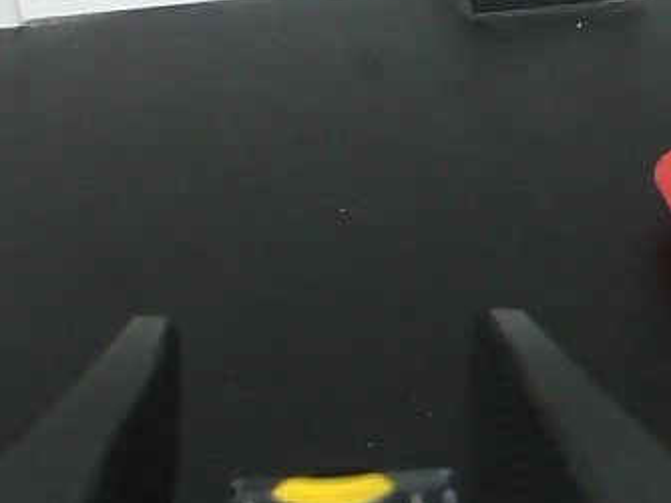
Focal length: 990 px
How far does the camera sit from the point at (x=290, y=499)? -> 0.106 metres
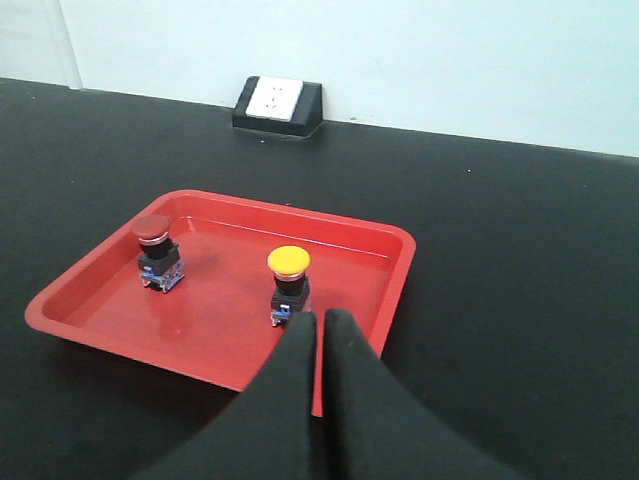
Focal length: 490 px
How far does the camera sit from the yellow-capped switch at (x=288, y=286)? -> 0.447 metres
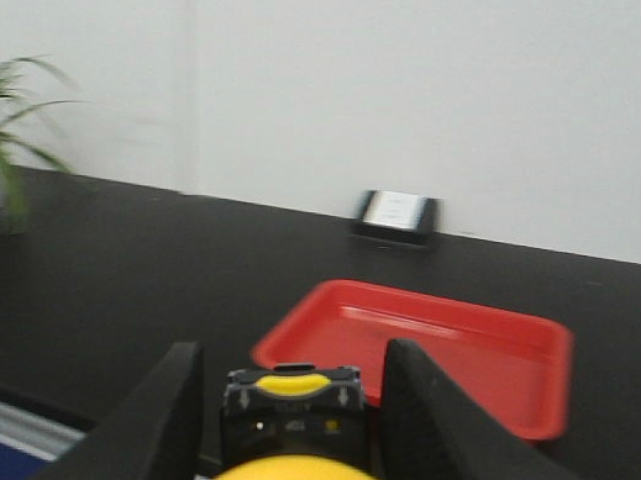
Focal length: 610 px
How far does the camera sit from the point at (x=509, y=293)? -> 0.956 metres
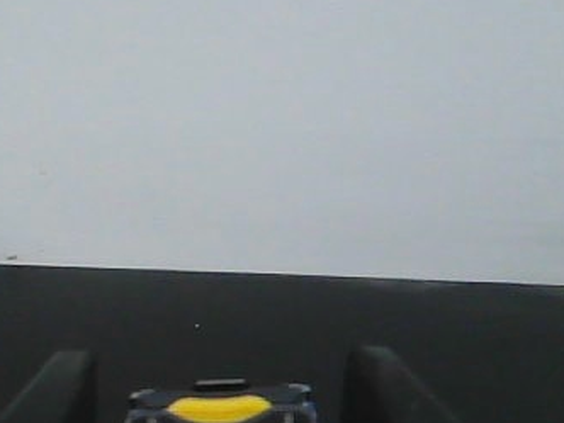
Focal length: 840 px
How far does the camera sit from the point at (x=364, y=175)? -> 0.920 metres
